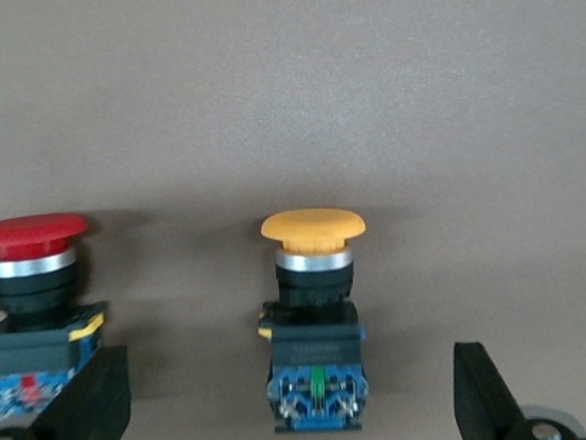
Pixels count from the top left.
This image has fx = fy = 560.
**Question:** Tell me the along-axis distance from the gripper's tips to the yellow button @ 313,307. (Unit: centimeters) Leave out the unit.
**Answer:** 4.4

